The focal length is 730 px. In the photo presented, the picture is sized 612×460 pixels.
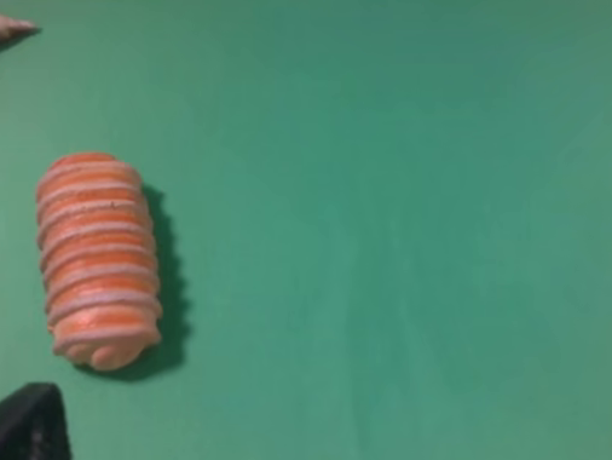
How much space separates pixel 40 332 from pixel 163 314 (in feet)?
0.225

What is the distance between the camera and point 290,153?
49.1 centimetres

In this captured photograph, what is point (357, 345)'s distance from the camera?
15.31 inches

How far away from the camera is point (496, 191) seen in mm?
453

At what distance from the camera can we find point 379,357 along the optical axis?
38.3 cm

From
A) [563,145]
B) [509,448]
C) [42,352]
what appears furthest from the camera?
[563,145]

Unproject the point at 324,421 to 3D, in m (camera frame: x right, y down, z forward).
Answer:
(0.009, 0.095, 0.362)

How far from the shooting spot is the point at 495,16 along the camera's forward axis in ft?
1.883

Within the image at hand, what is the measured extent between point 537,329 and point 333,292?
0.367 feet

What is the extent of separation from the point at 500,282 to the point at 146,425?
20.4 centimetres

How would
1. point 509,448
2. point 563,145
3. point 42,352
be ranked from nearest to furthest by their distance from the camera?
point 509,448 → point 42,352 → point 563,145

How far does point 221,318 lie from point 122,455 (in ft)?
0.288

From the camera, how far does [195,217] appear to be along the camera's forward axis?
1.509ft

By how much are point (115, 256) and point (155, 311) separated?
1.51 inches

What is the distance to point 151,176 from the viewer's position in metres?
0.487

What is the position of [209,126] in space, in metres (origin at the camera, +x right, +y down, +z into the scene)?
(-0.068, -0.073, 0.516)

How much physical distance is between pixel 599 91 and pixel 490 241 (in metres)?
0.161

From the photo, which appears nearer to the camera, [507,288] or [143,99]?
[507,288]

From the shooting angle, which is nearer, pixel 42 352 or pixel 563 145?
pixel 42 352

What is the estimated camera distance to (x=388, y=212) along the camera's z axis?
17.69 inches

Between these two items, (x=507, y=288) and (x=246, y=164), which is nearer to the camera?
(x=507, y=288)

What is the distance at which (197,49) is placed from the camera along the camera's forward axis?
57.8 cm

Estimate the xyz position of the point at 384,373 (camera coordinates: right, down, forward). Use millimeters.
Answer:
(40, 74, 377)
